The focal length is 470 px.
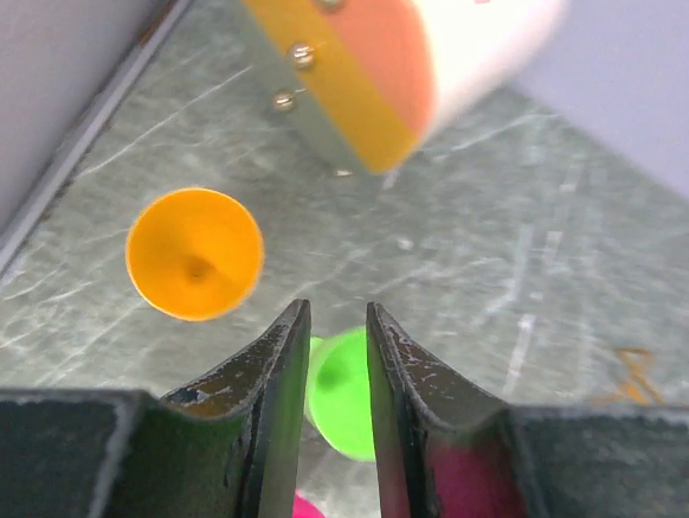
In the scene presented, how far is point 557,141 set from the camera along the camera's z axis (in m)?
0.615

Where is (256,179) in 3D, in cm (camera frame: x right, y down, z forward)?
(-9.2, -8.2, 48.1)

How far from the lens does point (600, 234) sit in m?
0.610

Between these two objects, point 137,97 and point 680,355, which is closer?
point 137,97

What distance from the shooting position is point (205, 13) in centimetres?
49.6

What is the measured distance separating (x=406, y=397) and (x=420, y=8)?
26.2 cm

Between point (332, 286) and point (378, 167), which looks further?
point (332, 286)

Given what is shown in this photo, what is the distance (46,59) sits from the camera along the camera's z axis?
1.196 feet

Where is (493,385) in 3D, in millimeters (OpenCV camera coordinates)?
(167, 143, 523)

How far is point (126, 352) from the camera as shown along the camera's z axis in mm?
416

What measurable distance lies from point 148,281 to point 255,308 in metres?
0.177

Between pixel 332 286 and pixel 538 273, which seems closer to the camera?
pixel 332 286

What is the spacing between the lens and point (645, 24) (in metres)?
0.466

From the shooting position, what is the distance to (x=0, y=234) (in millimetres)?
425

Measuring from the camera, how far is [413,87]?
0.316 metres

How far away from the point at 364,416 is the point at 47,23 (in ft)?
1.215

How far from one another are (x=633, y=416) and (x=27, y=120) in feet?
1.532

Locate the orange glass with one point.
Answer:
(193, 254)
